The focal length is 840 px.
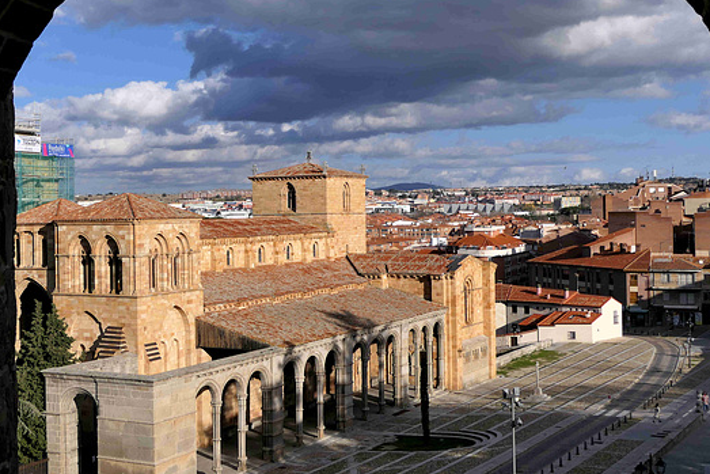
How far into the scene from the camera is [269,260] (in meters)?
45.3

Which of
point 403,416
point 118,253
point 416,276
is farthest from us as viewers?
point 416,276

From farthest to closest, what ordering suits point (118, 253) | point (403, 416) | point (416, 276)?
point (416, 276)
point (403, 416)
point (118, 253)

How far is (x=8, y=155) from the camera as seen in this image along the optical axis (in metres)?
5.30

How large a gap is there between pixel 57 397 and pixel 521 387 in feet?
86.4

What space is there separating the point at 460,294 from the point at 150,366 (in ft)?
69.1

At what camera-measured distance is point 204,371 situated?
29.1 meters

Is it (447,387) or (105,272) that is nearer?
(105,272)

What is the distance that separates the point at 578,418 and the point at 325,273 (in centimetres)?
1555

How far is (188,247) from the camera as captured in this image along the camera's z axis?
35.0 meters

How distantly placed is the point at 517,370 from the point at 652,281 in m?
25.7

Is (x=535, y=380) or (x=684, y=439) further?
(x=535, y=380)

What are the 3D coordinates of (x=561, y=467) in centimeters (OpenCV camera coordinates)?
(769, 861, 3138)

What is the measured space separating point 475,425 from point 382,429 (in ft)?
14.2

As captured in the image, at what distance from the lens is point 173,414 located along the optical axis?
28.0m

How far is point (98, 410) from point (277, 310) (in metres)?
11.0

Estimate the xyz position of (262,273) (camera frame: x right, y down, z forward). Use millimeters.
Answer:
(-4664, 1851, 42310)

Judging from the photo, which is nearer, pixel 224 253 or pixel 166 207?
pixel 166 207

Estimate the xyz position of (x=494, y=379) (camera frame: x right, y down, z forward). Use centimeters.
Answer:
(842, 858, 5059)

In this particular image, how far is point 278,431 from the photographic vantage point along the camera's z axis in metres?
32.6

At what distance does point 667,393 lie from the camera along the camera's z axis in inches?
1771

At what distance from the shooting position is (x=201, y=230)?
4080 centimetres

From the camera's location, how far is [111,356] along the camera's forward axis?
104 feet
